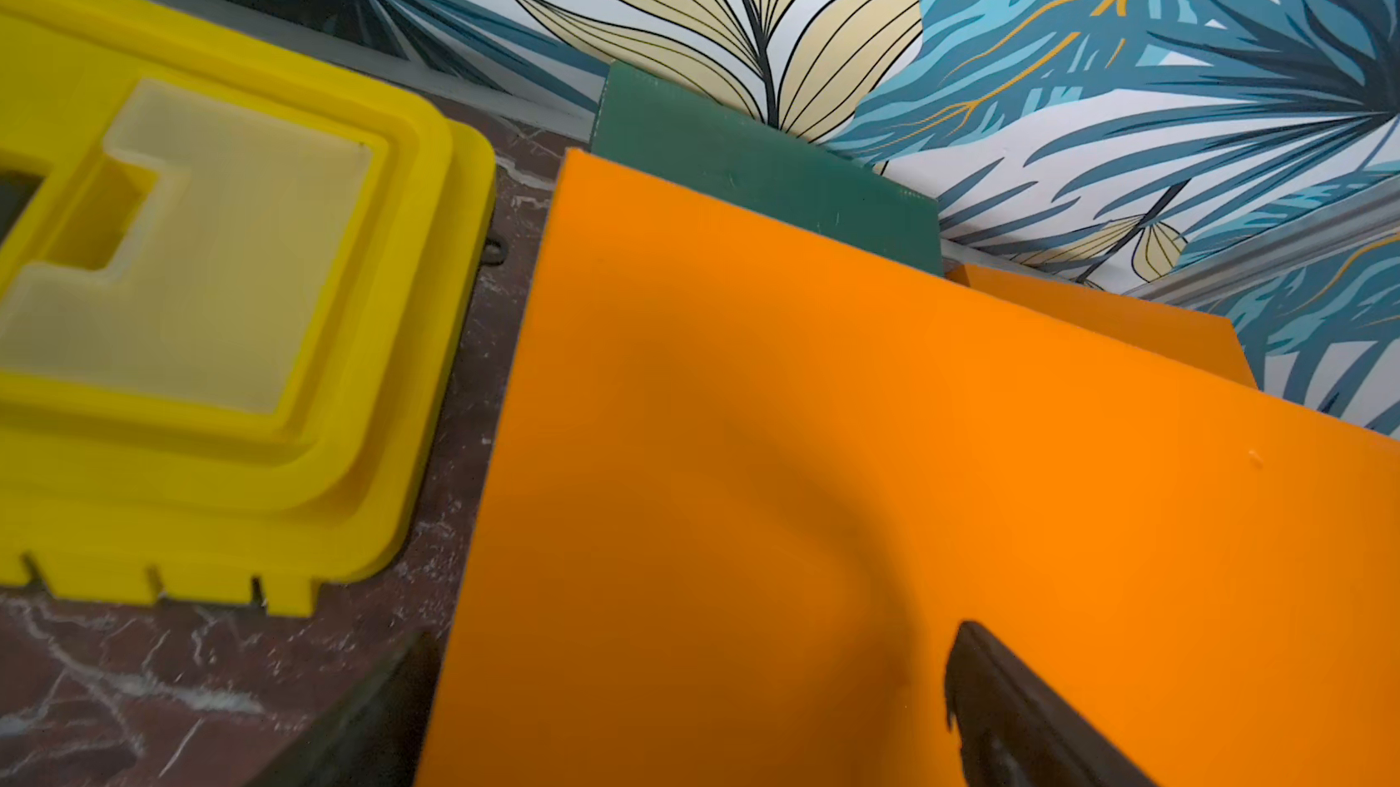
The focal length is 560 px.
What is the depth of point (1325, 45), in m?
0.406
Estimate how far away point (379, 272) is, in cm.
18.5
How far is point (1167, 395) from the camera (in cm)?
15.7
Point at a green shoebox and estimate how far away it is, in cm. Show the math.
Location: (762, 179)
Edges: (598, 105), (938, 226)
Span in pixels = √((938 − 598)² + (226 − 105)²) = 361 px
Physical span ≈ 24.6 cm
Depth = focal length × physical span / span in pixels = 560 × 24.6 / 361 = 38.2 cm
